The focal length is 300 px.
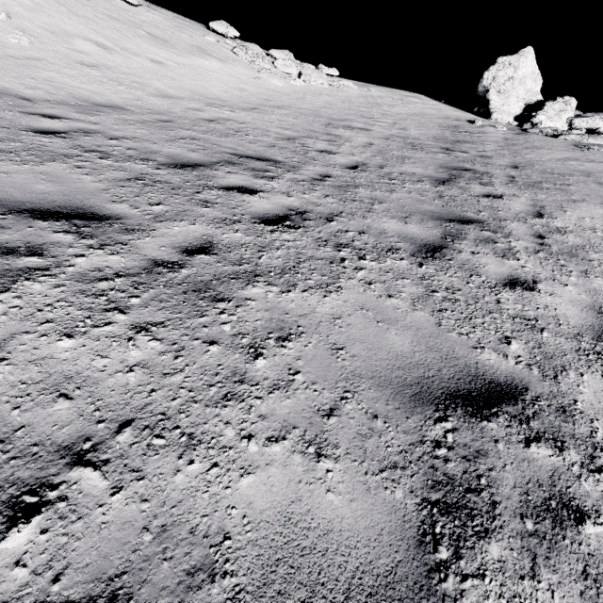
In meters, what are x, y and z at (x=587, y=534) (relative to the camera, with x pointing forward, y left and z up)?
(1.59, -1.51, -1.23)

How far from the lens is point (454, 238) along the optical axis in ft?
15.3

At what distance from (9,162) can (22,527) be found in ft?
14.3

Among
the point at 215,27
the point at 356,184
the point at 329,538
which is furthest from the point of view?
the point at 215,27

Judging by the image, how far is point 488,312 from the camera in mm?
3227

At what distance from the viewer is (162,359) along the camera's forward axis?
197cm

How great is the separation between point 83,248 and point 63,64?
9.15 m

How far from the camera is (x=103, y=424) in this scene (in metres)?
1.58

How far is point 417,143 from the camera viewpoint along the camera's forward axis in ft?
34.2

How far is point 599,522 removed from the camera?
165 centimetres

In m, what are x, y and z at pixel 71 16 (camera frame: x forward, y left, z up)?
(10.27, 7.85, 9.71)

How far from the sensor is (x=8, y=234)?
8.54 ft

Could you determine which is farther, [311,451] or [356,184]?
[356,184]

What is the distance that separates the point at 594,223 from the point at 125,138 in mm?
9406

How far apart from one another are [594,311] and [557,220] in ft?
11.7

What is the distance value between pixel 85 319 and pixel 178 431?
3.67ft

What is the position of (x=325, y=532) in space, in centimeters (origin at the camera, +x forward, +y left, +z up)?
(138, -11, -106)

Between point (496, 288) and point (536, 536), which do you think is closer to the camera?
point (536, 536)

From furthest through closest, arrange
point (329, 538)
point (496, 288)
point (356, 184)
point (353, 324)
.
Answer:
1. point (356, 184)
2. point (496, 288)
3. point (353, 324)
4. point (329, 538)

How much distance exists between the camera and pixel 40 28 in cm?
905

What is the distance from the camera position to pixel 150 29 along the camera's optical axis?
12.7 m

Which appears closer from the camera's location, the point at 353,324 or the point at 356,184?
the point at 353,324

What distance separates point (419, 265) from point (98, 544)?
12.4ft
